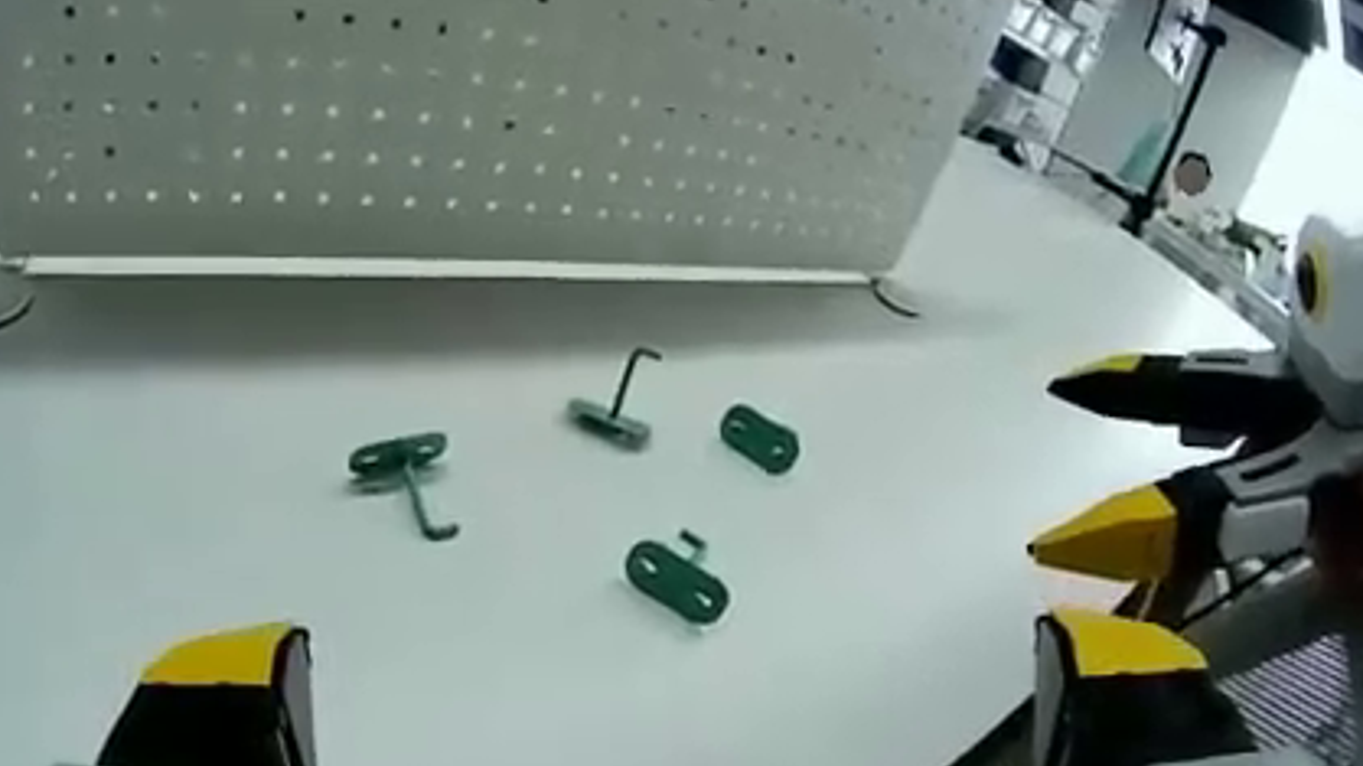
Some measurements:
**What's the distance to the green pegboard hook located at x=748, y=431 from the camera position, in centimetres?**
36.0 cm

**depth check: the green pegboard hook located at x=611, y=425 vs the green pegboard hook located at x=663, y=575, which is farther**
The green pegboard hook located at x=611, y=425

